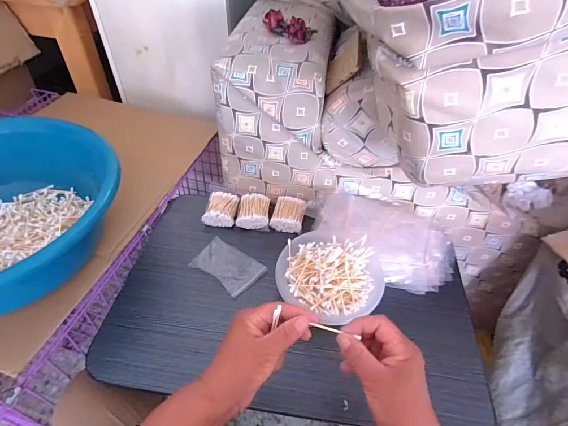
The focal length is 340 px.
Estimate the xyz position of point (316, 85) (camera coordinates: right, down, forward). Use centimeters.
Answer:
(5.0, -19.8, 52.7)

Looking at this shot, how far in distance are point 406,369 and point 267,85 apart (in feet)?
1.423

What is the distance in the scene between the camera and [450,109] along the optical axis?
379 millimetres

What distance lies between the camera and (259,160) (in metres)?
0.658

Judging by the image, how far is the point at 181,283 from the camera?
0.577m

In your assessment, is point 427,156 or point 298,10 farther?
point 298,10

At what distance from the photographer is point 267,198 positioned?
706 mm

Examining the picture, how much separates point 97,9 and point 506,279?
1.129 metres

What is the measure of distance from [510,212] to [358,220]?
30.9 cm

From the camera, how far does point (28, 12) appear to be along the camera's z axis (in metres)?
0.874

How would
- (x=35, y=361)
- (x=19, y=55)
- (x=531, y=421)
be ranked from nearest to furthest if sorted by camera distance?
(x=35, y=361) < (x=531, y=421) < (x=19, y=55)

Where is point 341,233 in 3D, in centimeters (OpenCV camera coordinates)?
(10.2, 3.7, 60.8)

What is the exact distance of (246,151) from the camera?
0.645m

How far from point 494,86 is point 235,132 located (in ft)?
1.321

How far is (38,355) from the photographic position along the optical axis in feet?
1.611

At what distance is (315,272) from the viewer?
0.538 meters

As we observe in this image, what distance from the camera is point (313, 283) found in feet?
1.745

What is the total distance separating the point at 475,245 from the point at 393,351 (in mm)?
497

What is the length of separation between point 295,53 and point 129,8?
48.5 centimetres

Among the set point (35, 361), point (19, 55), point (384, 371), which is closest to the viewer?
point (384, 371)

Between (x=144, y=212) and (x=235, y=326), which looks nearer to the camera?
(x=235, y=326)

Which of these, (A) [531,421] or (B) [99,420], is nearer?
(B) [99,420]

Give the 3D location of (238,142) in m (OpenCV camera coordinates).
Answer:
(-0.084, -0.130, 0.633)
